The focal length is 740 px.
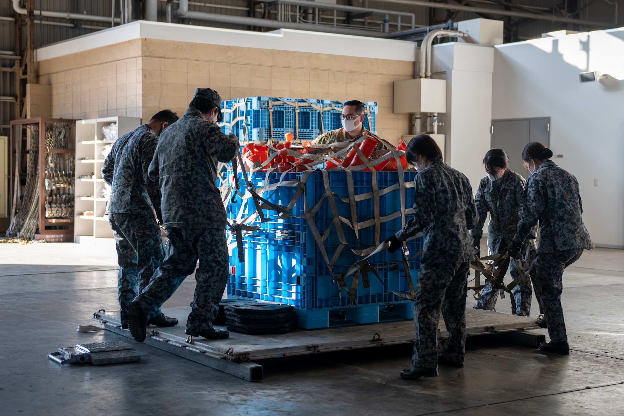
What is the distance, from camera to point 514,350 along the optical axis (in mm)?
6000

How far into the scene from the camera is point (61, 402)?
442 cm

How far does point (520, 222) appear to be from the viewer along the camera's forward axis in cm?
578

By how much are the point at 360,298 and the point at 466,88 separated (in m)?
12.0

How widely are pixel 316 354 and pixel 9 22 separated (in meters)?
15.5

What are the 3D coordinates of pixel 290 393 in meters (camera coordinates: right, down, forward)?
(-0.14, 1.17, 4.66)

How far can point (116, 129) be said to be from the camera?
13.9 m

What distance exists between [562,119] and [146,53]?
342 inches

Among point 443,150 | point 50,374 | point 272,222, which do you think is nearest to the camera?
point 50,374

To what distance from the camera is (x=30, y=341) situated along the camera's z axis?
20.0 ft

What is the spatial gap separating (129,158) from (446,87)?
39.1 feet

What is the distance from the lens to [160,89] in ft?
46.3

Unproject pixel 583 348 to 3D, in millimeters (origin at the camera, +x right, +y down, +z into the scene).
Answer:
(2231, 1149, 6047)

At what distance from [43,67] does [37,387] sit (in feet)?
46.1

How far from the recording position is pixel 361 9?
65.6 feet

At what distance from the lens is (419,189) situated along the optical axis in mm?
4875

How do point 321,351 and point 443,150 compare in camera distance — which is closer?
point 321,351

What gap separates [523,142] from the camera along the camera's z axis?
54.2 feet

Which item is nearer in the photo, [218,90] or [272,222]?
[272,222]

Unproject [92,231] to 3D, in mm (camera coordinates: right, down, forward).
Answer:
(-4648, 495, 15586)

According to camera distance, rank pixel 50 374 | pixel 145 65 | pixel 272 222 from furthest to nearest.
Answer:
1. pixel 145 65
2. pixel 272 222
3. pixel 50 374

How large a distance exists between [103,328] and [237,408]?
2.75 meters

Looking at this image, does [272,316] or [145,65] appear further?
[145,65]
